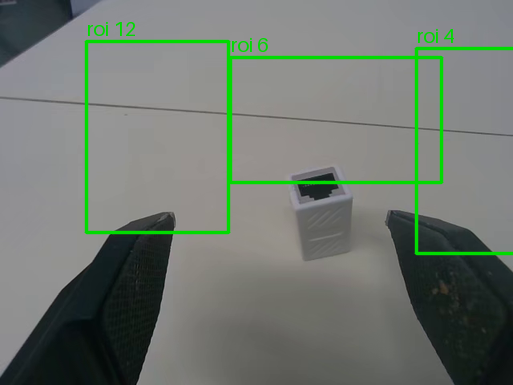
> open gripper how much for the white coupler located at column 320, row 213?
About 0.9 inches
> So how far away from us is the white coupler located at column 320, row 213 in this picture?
About 4.8 inches
